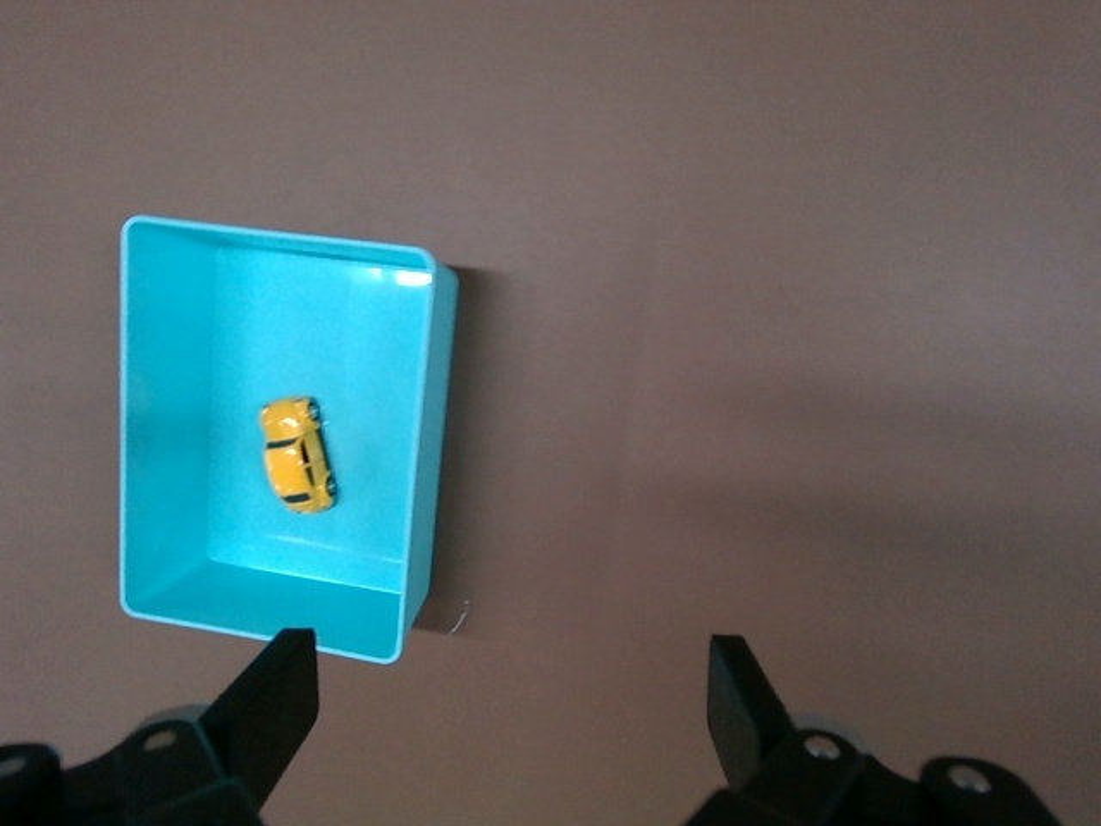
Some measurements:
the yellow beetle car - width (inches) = 2
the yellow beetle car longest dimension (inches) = 4
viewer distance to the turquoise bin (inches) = 23
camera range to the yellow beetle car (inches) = 23
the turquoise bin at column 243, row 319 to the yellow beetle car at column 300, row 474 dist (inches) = 6
